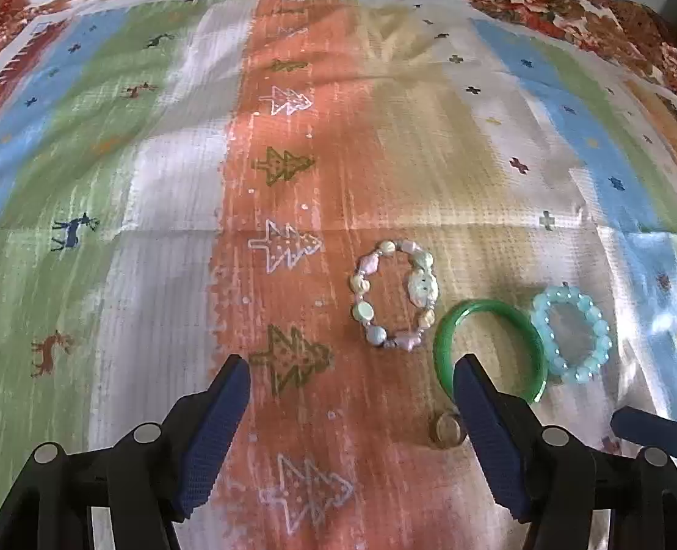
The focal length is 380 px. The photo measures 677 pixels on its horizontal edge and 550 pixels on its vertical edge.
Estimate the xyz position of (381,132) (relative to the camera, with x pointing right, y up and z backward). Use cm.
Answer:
(3.3, 11.2, -28.1)

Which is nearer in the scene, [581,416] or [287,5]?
[581,416]

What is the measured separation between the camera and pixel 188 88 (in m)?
0.285

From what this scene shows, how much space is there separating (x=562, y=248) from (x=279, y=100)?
0.834 ft

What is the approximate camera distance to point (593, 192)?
0.283 meters

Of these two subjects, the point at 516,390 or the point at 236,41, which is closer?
the point at 516,390

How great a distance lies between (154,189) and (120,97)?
0.441 ft

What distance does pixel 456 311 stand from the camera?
21.0 centimetres

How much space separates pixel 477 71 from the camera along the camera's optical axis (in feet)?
1.173

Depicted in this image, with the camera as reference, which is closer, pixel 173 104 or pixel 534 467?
pixel 534 467

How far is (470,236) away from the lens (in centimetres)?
24.0

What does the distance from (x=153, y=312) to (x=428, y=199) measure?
18.9 cm

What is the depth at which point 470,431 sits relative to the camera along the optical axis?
96 mm

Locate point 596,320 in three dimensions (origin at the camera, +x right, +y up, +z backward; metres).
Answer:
(0.181, -0.033, -0.218)

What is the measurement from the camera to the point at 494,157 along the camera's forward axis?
281 mm

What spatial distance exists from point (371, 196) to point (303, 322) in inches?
3.92

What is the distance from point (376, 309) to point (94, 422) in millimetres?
165

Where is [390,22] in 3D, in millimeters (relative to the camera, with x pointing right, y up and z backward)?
(64, 317, -392)

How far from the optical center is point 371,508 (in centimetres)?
15.3

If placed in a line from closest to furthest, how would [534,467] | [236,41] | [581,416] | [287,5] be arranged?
[534,467] < [581,416] < [236,41] < [287,5]

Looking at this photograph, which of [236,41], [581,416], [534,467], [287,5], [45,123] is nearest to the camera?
[534,467]

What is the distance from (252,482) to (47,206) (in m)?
0.228

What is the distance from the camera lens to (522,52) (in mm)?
432
